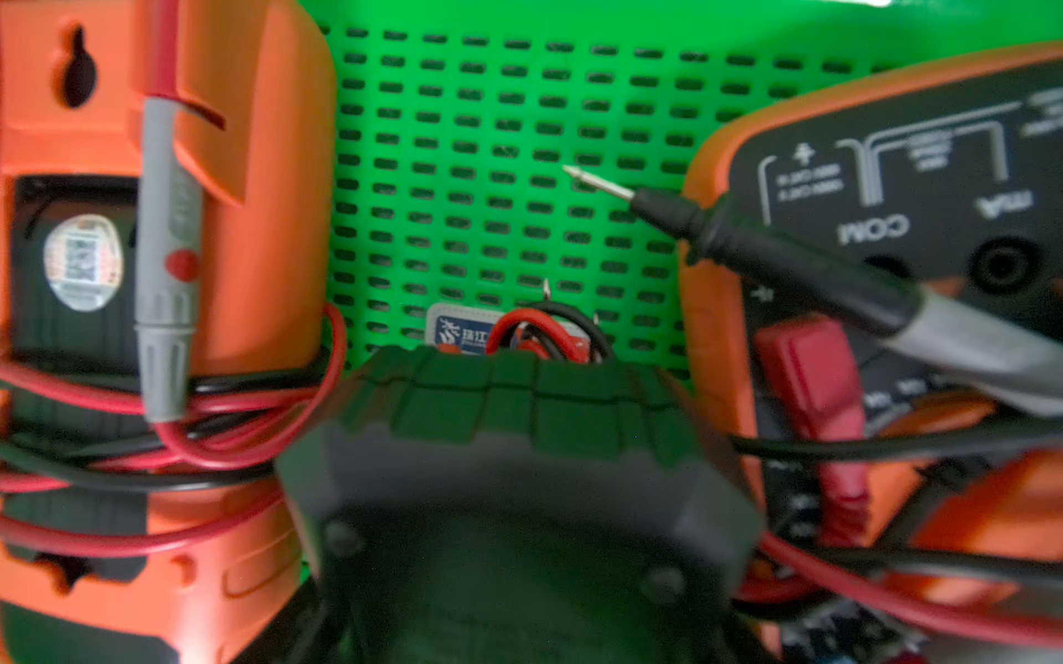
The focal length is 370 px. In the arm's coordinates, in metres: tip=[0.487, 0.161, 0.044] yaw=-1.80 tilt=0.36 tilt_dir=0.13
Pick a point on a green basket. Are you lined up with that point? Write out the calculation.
Green basket: at (485, 93)
Going straight down, the gripper lands at: (524, 492)
Error right in the picture ≈ -0.013 m
Error up in the picture ≈ 0.111 m
Picture right, in the arm's axes = (cos(yaw), sin(yaw)) = (cos(-1.80), sin(-1.80)) = (-0.227, -0.974)
Picture up, in the arm's axes = (-sin(yaw), cos(yaw)) = (0.974, -0.227)
Move = error right × picture right + error up × picture up = -0.013 × (-0.227, -0.974) + 0.111 × (0.974, -0.227) = (0.111, -0.013) m
New position = tip + move = (0.487, 0.161) + (0.111, -0.013) = (0.598, 0.148) m
Distance to move = √(0.111² + (-0.013)²) = 0.112 m
Lined up (within 0.02 m)? 0.112 ≥ 0.02, so no
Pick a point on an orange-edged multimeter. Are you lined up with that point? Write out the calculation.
Orange-edged multimeter: at (906, 167)
Going straight down, the gripper lands at: (524, 492)
Error right in the picture ≈ 0.071 m
Error up in the picture ≈ 0.081 m
Picture right, in the arm's axes = (cos(yaw), sin(yaw)) = (cos(-1.80), sin(-1.80)) = (-0.227, -0.974)
Picture up, in the arm's axes = (-sin(yaw), cos(yaw)) = (0.974, -0.227)
Move = error right × picture right + error up × picture up = 0.071 × (-0.227, -0.974) + 0.081 × (0.974, -0.227) = (0.063, -0.088) m
New position = tip + move = (0.487, 0.161) + (0.063, -0.088) = (0.550, 0.073) m
Distance to move = √(0.063² + (-0.088)²) = 0.108 m
Lined up (within 0.02 m)? 0.108 ≥ 0.02, so no
